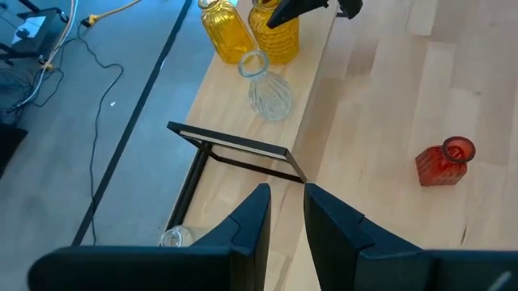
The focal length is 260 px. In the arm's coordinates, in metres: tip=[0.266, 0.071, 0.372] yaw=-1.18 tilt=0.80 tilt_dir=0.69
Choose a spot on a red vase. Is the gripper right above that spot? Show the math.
Red vase: pixel (441, 162)
Where the gripper would land: (333, 243)
Offset right in the image ≈ 0.164 m
Offset up in the image ≈ 0.102 m
Image right, in the arm's axes = (cos(yaw), sin(yaw)) = (cos(-1.18), sin(-1.18)) = (0.381, -0.925)
Image up, in the arm's axes = (-sin(yaw), cos(yaw)) = (0.925, 0.381)
Move = offset right * image right + offset up * image up = 0.164 * (0.381, -0.925) + 0.102 * (0.925, 0.381) = (0.157, -0.113) m
Goal = tip + move = (0.266, 0.071) + (0.157, -0.113) = (0.423, -0.042) m
Length of the move = sqrt(0.157^2 + (-0.113)^2) = 0.193 m
Lined up (within 0.02 m)? 0.193 >= 0.02, so no
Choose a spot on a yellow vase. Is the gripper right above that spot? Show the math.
Yellow vase: pixel (223, 24)
Where the gripper would land: (333, 243)
Offset right in the image ≈ -0.113 m
Offset up in the image ≈ 0.291 m
Image right, in the arm's axes = (cos(yaw), sin(yaw)) = (cos(-1.18), sin(-1.18)) = (0.381, -0.925)
Image up, in the arm's axes = (-sin(yaw), cos(yaw)) = (0.925, 0.381)
Move = offset right * image right + offset up * image up = -0.113 * (0.381, -0.925) + 0.291 * (0.925, 0.381) = (0.226, 0.215) m
Goal = tip + move = (0.266, 0.071) + (0.226, 0.215) = (0.492, 0.286) m
Length of the move = sqrt(0.226^2 + 0.215^2) = 0.312 m
Lined up (within 0.02 m)? 0.312 >= 0.02, so no
